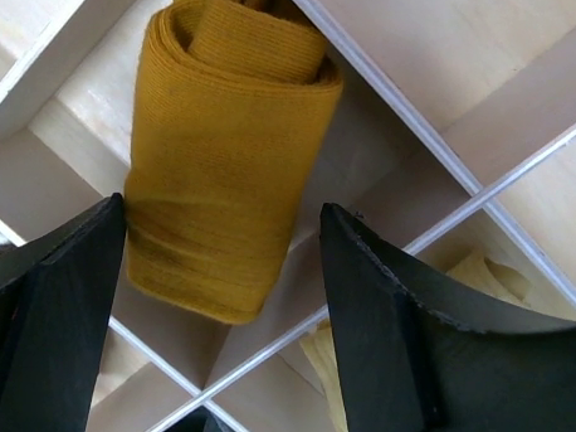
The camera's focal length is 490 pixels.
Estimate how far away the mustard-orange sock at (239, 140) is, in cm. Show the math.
Real size ~ 5.0 cm
Edge pixels: (133, 104), (313, 165)
Size in pixels = sqrt((313 - 133)**2 + (165 - 104)**2) = 190 px
Distance from the camera = focal length * real size / size in pixels = 490 * 5.0 / 190 = 12.9 cm
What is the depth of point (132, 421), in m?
0.178
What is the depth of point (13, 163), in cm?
16.5
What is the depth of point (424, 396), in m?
0.065
